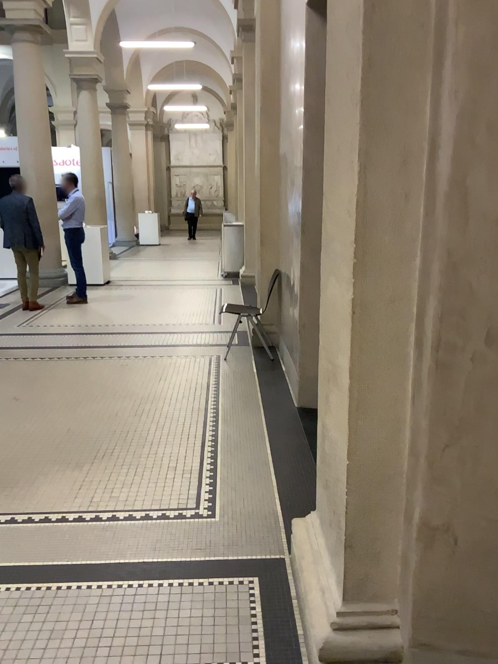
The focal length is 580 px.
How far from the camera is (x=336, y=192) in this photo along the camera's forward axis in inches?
70.6

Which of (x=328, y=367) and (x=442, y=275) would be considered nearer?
(x=442, y=275)

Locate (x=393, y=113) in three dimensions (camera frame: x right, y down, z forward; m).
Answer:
(0.37, -0.56, 1.48)

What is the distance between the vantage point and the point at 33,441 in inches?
145

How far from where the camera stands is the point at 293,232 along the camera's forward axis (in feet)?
14.1

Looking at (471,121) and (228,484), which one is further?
(228,484)

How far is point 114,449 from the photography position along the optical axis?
353 centimetres

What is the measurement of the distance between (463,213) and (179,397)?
323 centimetres

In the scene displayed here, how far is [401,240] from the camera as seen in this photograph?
156 centimetres

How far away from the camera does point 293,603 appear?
216 centimetres

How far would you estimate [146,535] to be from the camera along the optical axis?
2.63 meters

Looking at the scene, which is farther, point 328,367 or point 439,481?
point 328,367

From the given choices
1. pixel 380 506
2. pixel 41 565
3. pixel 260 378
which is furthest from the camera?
pixel 260 378

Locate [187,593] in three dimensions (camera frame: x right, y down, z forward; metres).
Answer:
(-0.24, 1.02, 2.26)

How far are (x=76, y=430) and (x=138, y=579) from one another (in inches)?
65.7

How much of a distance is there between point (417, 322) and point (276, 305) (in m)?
3.25

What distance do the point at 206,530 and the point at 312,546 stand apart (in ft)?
2.21

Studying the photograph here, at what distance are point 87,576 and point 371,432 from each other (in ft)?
4.63

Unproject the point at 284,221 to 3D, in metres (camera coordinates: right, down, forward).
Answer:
(0.28, -0.86, 4.51)

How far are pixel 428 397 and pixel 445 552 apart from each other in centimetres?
46

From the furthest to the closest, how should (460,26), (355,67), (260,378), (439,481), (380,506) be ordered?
(260,378) → (380,506) → (439,481) → (355,67) → (460,26)

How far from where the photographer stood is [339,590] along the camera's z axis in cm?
180

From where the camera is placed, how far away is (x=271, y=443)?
3587 mm
